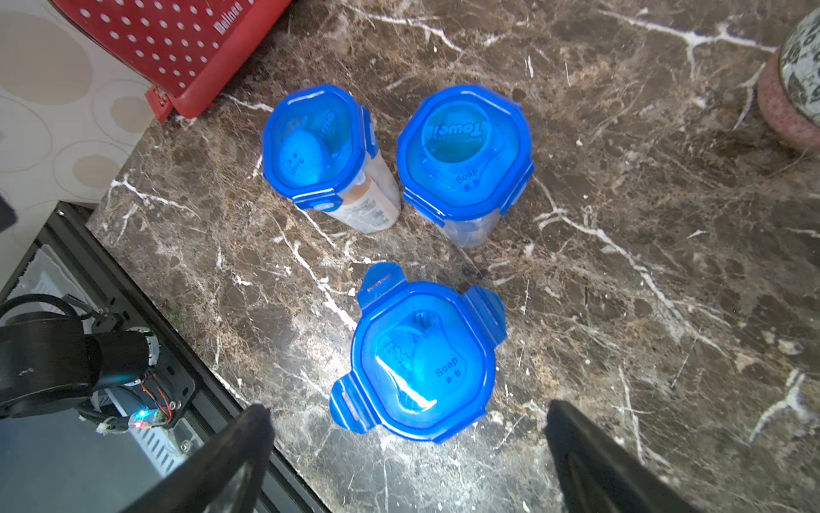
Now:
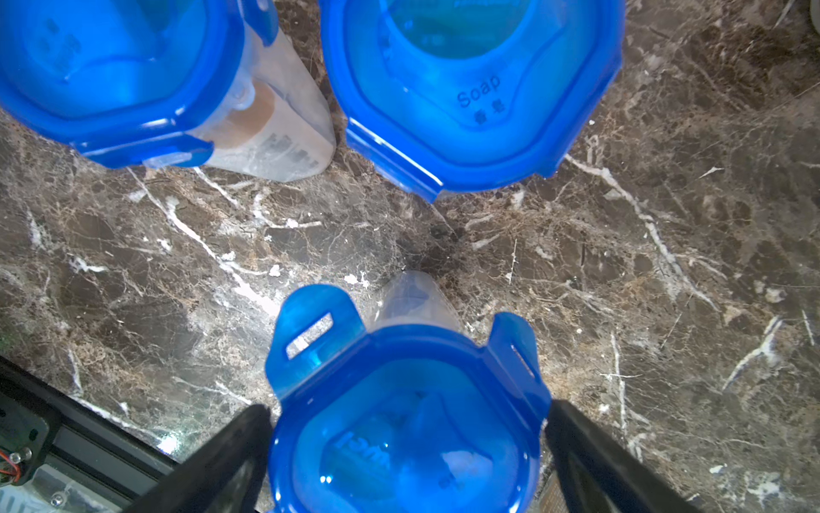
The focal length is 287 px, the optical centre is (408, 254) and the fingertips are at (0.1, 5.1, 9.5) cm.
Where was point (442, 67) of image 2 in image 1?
[448, 166]
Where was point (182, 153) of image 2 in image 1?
[330, 203]
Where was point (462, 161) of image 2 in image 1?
[455, 205]
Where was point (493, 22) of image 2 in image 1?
[471, 147]
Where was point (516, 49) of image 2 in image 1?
[481, 157]
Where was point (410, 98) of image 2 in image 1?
[433, 179]
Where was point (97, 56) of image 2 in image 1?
[308, 165]
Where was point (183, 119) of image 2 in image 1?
[336, 188]
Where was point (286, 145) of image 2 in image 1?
[372, 206]
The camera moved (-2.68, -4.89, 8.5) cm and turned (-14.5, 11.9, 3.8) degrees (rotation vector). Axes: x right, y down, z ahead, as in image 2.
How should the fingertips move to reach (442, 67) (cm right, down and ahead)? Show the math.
In image 1: (448, 166)
Lens distortion: small
With the camera's turn undone = (448, 166) rotated by (14.5, -11.9, -3.8) degrees = (380, 78)
Parallax in x = 380 - 442 = -62 px
Pixels from centre = 380 - 408 = -28 px
Depth = (focal length * move right - pixels from centre * move ahead) / parallax = (287 * (-2.68) - (-28) * 8.5) / (-62) = (-769.16 - (-238)) / (-62) = -531.16 / (-62) = 8.6 cm
Right of the camera ≈ 1.0 cm
Down from the camera ≈ -5.2 cm
From the fingertips = (right, down, depth) - fingertips = (1.0, -5.2, 8.6) - (0.1, 5.1, 9.5) = (0.9, -10.3, -0.9) cm
Would closing now pinch that exact spot? no
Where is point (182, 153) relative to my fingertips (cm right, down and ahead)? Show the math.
In image 1: (330, 203)
Lens distortion: small
With the camera's turn undone = (330, 203) rotated by (14.5, -11.9, -3.8) degrees = (244, 123)
Parallax in x = 244 - 182 = 62 px
Pixels from centre = 244 - 408 = -164 px
Depth = (focal length * move right - pixels from centre * move ahead) / parallax = (287 * (-2.68) - (-164) * 8.5) / 62 = (-769.16 - (-1394)) / 62 = 624.84 / 62 = 10.1 cm
Right of the camera ≈ -8.0 cm
Down from the camera ≈ -3.3 cm
From the fingertips = (right, down, depth) - fingertips = (-8.0, -3.3, 10.1) - (0.1, 5.1, 9.5) = (-8.1, -8.4, 0.6) cm
Would closing now pinch that exact spot? no
